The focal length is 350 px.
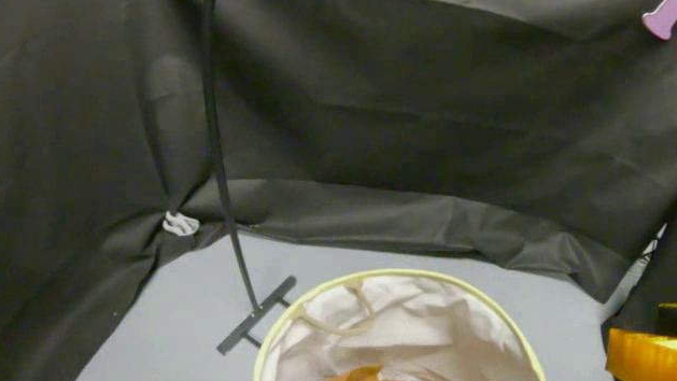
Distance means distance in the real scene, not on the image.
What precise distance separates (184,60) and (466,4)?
678mm

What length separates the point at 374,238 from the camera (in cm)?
100.2

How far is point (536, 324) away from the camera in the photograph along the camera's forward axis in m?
0.762

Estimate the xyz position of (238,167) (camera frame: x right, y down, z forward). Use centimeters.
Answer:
(-29.9, -8.5, 101.0)

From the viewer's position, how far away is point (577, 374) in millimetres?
617

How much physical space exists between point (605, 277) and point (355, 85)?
0.916 metres

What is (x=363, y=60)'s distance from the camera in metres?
0.728

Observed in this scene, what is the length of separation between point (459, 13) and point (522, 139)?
14.88 inches

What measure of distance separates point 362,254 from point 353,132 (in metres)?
0.409

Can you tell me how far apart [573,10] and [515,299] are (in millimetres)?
876

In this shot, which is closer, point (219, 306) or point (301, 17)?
point (301, 17)

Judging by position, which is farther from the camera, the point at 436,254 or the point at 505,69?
the point at 436,254

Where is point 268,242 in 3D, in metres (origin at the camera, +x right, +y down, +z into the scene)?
(-0.223, 0.177, 1.070)

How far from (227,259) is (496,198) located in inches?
31.07

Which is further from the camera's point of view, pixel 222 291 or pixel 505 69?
pixel 222 291

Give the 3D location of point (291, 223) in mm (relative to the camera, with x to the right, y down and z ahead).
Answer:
(-150, 112, 1082)

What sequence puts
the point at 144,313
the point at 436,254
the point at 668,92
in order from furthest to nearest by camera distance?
the point at 436,254
the point at 144,313
the point at 668,92

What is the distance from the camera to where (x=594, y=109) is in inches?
25.44

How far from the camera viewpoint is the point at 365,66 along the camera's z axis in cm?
73.5

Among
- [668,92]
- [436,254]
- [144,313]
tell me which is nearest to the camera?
[668,92]

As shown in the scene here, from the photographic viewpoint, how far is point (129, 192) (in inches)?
34.86

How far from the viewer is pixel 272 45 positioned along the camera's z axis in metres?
0.736

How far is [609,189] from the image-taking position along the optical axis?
722 mm
